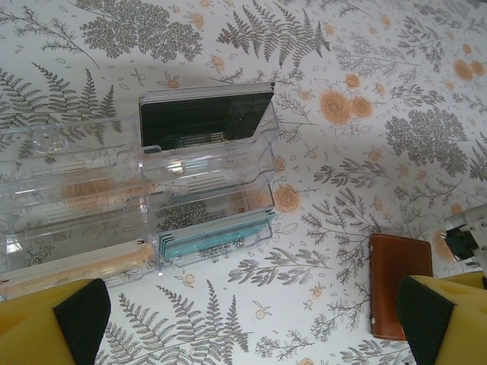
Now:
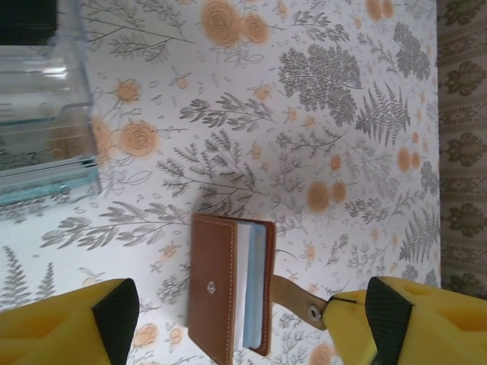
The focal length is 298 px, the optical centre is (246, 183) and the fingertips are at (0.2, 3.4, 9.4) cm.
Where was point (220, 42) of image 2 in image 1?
[336, 121]
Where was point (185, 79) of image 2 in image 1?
[314, 151]
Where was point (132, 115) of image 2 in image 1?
[280, 181]
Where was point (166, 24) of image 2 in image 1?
[297, 115]
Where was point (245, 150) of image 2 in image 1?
[368, 204]
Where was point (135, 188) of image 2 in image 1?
[287, 237]
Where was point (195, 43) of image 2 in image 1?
[318, 125]
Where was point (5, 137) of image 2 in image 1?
[206, 200]
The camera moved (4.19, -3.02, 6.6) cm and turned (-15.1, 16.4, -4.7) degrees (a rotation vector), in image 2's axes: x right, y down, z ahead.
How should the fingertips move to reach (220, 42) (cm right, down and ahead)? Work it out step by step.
In image 1: (336, 121)
Lens distortion: small
With the camera's turn undone = (336, 121) rotated by (15.1, -16.4, 4.7) degrees = (260, 42)
Disparity in x = 260 - 220 = 40 px
Pixels from centre = 260 - 246 = 14 px
Depth = (focal length · move right - pixels from centre · move ahead) / disparity = (298 · 4.19 - 14 · 6.6) / 40 = (1248.62 - 92.4) / 40 = 1156.22 / 40 = 28.9 cm
Right of the camera = (x - centre x) · depth / focal length = (220 - 246) · 28.9 / 298 = -2.5 cm
Down from the camera = (y - centre y) · depth / focal length = (42 - 183) · 28.9 / 298 = -13.7 cm
Offset = (right, down, depth) - fingertips = (-2.5, -13.7, 28.9) - (0.2, 3.4, 9.4) = (-2.7, -17.1, 19.5) cm
Between the fingers? no
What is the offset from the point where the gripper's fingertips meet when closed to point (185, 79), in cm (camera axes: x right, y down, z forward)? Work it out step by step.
In image 1: (314, 151)
Lens distortion: small
With the camera's turn undone = (314, 151) rotated by (15.1, -16.4, 4.7) degrees = (234, 71)
Disparity in x = 234 - 185 = 49 px
Pixels from centre = 234 - 246 = -12 px
Depth = (focal length · move right - pixels from centre · move ahead) / disparity = (298 · 4.19 - (-12) · 6.6) / 49 = (1248.62 - (-79.2)) / 49 = 1327.82 / 49 = 27.1 cm
Right of the camera = (x - centre x) · depth / focal length = (185 - 246) · 27.1 / 298 = -5.5 cm
Down from the camera = (y - centre y) · depth / focal length = (79 - 183) · 27.1 / 298 = -9.5 cm
Offset = (right, down, depth) - fingertips = (-5.5, -9.5, 27.1) - (0.2, 3.4, 9.4) = (-5.7, -12.9, 17.7) cm
Between the fingers? no
